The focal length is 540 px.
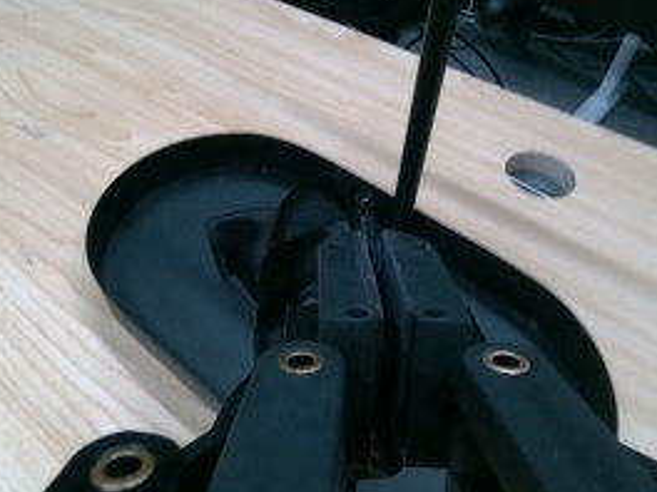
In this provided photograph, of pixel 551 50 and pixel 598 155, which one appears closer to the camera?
pixel 598 155

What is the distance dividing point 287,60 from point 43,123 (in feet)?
0.66

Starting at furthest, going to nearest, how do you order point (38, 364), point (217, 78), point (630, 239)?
point (217, 78) > point (630, 239) > point (38, 364)

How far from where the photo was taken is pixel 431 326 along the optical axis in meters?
0.08

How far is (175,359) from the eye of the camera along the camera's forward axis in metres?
0.24

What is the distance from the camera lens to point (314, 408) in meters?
0.06

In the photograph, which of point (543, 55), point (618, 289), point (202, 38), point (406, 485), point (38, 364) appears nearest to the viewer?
point (406, 485)

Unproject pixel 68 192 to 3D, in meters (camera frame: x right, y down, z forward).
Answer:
(-0.171, -0.035, 0.354)

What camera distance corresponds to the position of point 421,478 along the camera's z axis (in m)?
0.24

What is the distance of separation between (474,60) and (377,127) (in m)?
1.41

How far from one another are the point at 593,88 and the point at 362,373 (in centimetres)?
178.2

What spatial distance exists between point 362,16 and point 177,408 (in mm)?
1611

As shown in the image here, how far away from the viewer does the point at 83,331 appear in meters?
0.29

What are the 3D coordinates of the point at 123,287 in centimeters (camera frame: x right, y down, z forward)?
(-11.6, 2.3, 30.4)

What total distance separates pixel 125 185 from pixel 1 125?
145mm

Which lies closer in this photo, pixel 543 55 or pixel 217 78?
pixel 217 78

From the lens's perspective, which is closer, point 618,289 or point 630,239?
point 618,289

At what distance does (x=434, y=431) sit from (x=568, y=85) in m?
1.75

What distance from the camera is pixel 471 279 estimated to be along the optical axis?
1.013 ft

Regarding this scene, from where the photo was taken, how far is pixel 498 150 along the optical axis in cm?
40.2

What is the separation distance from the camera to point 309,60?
47.3 cm

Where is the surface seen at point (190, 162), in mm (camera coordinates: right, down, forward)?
(-91, -55, 358)

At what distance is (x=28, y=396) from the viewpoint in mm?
260
